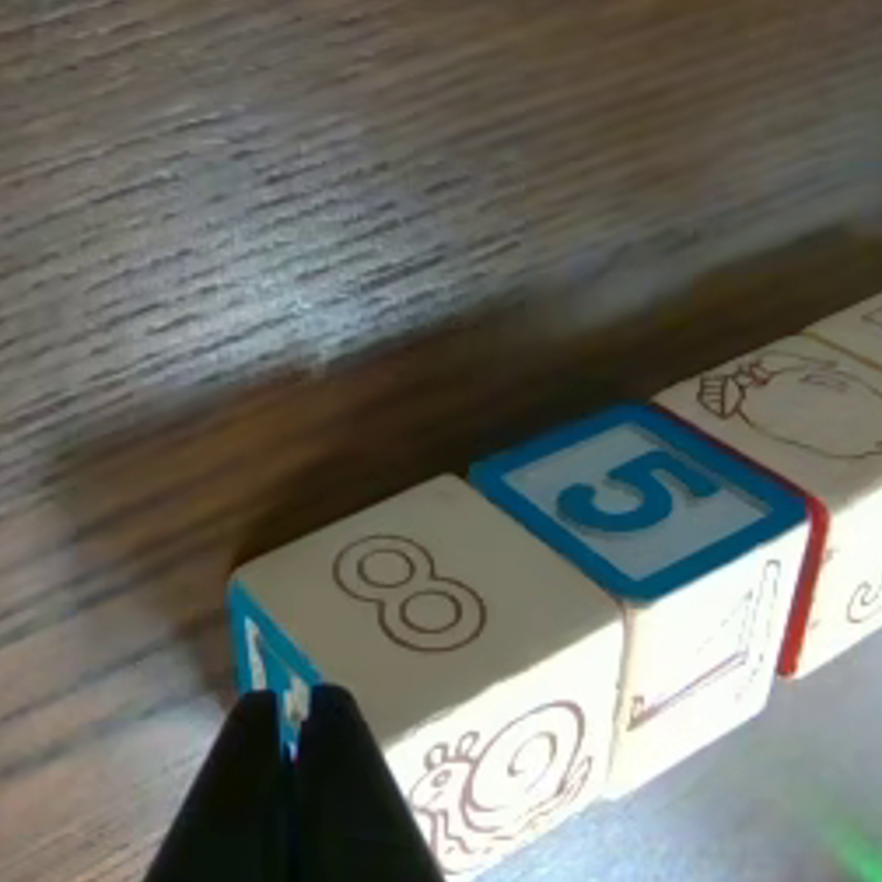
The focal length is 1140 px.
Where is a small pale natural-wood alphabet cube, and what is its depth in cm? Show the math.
Position in the image: (414, 607)
Endpoints: (303, 540), (593, 793)
Span in pixels = sqrt((593 - 303)**2 + (793 - 540)**2) = 385 px
Real span ~ 4.3 cm
Depth = focal length * real span / span in pixels = 1140 * 4.3 / 385 = 12.7 cm
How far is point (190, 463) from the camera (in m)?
0.12
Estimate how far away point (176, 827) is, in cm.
7.1
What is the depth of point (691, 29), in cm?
13.0
